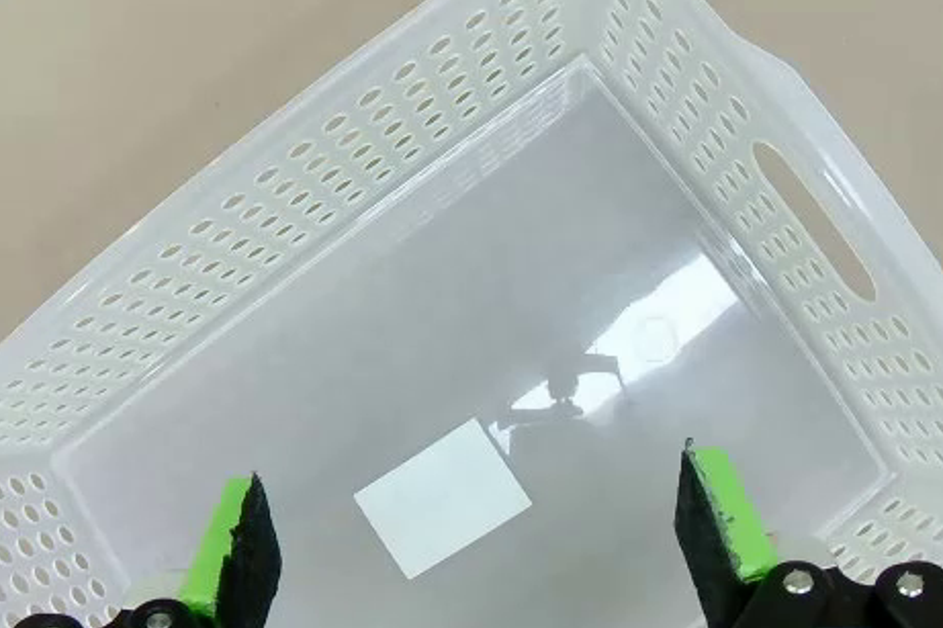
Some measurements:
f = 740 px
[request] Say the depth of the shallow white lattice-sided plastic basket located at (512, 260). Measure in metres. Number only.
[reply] 0.246
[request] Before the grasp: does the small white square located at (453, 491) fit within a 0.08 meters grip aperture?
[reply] Yes
